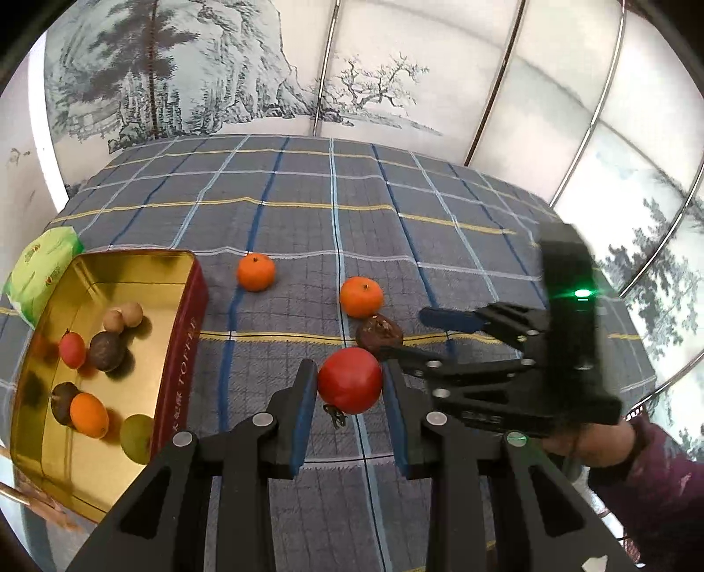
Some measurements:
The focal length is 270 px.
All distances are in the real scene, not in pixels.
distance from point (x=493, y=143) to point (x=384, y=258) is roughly 0.73 m
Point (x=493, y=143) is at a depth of 0.69 m.
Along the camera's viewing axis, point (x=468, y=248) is 0.38 m out.
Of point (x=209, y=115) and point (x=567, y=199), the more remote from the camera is point (x=567, y=199).
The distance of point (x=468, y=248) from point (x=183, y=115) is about 0.81 m.
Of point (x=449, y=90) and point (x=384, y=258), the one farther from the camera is point (x=449, y=90).
